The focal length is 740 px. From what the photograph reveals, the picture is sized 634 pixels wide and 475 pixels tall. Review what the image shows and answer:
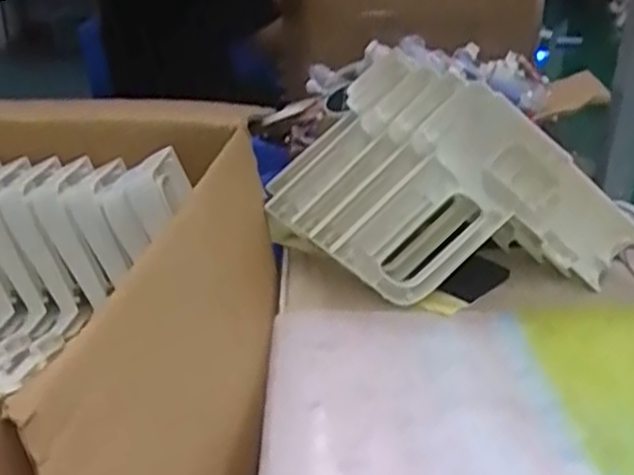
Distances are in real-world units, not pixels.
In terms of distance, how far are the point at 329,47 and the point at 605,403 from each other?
0.645 meters

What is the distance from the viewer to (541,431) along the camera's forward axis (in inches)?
18.70

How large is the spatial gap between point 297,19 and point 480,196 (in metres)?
0.455

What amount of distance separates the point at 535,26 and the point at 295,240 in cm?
50.4

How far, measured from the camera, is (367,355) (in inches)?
21.79

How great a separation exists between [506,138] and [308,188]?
0.566 feet

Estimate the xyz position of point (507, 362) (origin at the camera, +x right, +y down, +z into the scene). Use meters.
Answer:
(0.138, 0.091, 0.545)

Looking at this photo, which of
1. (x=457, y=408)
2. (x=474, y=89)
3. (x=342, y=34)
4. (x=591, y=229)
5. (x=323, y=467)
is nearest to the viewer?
(x=323, y=467)

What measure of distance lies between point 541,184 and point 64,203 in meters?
0.406

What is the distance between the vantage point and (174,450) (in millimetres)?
412

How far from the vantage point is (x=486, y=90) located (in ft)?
1.849

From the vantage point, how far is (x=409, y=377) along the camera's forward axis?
1.742ft

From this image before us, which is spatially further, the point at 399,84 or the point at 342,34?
the point at 342,34

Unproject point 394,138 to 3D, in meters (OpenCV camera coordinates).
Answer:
(0.065, -0.083, 0.624)

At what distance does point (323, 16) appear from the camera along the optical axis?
0.961 metres

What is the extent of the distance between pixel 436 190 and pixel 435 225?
0.145ft

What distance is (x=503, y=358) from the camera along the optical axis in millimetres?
548

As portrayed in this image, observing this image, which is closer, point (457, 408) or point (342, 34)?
point (457, 408)

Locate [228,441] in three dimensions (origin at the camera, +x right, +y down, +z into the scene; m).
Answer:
(-0.056, 0.129, 0.467)

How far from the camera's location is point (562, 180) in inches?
23.54

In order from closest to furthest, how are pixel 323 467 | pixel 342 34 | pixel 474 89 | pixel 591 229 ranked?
pixel 323 467 < pixel 474 89 < pixel 591 229 < pixel 342 34

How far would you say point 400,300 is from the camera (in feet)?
2.023
